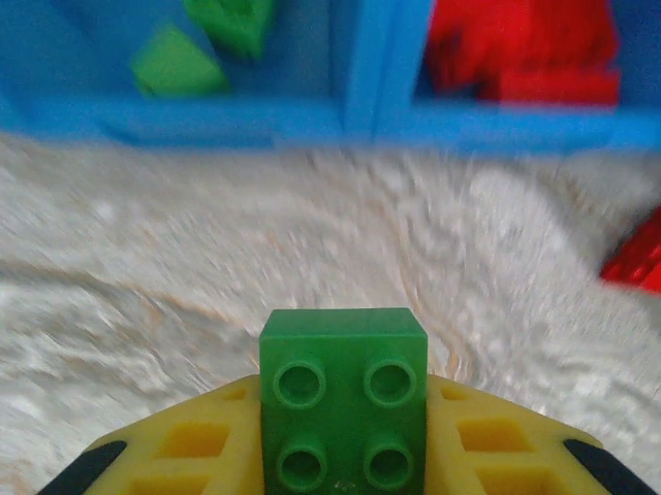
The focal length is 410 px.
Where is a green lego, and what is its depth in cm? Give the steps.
Pixel: (343, 375)
Endpoints: (261, 401), (425, 401)
Size in the image = 425 - 261 = 164 px
True size ~ 3.0 cm
Depth = focal length * true size / size in the image = 410 * 3.0 / 164 = 7.5 cm
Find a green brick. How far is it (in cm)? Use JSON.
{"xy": [234, 25], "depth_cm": 17.8}
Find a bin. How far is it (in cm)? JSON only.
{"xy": [414, 118], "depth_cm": 17.4}
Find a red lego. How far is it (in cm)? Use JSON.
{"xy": [634, 267], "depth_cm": 22.3}
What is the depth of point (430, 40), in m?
0.20
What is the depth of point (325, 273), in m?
0.23
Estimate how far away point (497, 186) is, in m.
0.24
